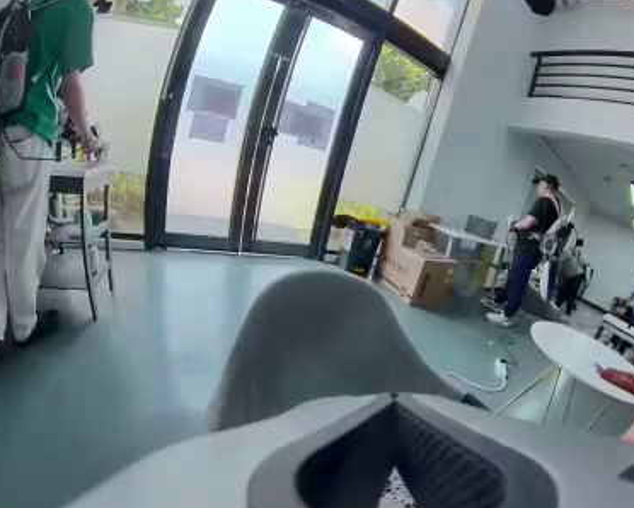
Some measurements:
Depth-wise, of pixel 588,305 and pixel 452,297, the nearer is pixel 452,297.
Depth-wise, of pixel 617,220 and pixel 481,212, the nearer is pixel 481,212.
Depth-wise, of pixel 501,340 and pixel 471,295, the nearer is pixel 501,340.
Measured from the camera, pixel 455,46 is 2.2 m away.
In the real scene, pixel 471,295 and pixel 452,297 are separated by 0.4 m, point to point.
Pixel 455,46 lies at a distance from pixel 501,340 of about 3.2 m.
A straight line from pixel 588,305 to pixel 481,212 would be 4.8 m long.
